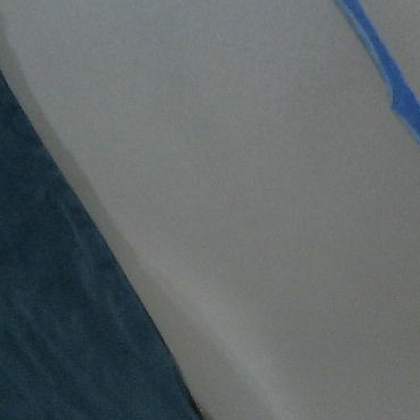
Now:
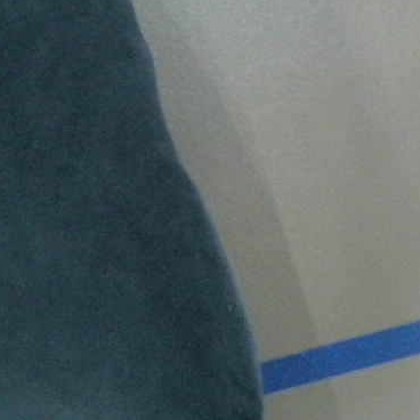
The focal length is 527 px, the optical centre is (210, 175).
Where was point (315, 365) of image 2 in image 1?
out of view
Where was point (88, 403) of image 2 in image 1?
out of view
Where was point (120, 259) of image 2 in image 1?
out of view
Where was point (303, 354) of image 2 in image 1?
out of view
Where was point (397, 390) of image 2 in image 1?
out of view
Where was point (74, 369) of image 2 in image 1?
out of view
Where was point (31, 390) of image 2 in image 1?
out of view
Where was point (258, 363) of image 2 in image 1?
out of view
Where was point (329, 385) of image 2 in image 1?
out of view
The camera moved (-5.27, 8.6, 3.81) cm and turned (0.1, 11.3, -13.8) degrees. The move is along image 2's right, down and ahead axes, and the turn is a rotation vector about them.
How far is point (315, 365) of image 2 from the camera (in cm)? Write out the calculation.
Match in image 1: out of view, so can't triangulate
Depth by eye ≈ 16.3 cm
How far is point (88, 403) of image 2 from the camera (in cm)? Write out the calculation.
Match in image 1: out of view, so can't triangulate
Depth by eye ≈ 15.8 cm
